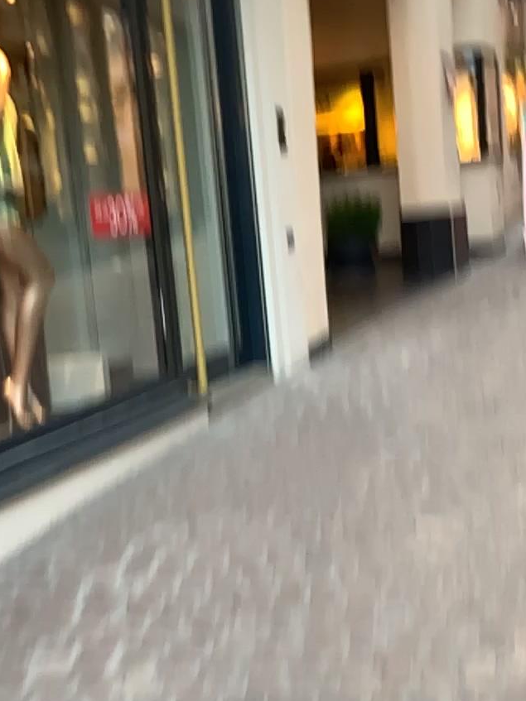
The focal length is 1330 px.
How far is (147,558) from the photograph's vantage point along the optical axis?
13.8 feet

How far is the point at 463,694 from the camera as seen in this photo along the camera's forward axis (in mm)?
3074

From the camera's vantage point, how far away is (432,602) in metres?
3.69

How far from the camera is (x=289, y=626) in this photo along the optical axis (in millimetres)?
3557
